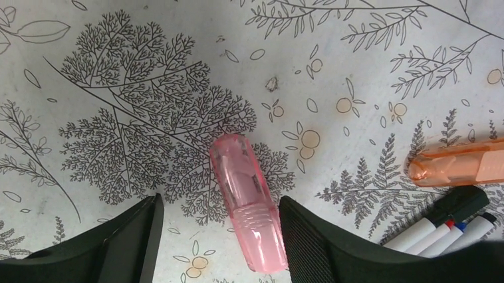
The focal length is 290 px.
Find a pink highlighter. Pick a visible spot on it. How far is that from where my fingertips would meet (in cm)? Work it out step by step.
Where the fingertips would meet: at (219, 198), depth ~ 14.9 cm
Pink highlighter: at (247, 199), depth ~ 14.9 cm
Ahead = object depth - fingertip depth = 14.9 - 14.9 = 0.0 cm
Right of the fingertips ~ 1.5 cm
Down from the fingertips ~ 0.1 cm
Total distance = sqrt(ahead**2 + right**2 + down**2) = sqrt(0.0**2 + 1.5**2 + 0.1**2) = 1.5 cm
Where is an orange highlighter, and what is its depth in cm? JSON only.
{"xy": [459, 166], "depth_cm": 15.9}
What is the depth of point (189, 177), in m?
0.150
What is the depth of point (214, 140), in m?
0.145
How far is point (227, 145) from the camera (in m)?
0.144
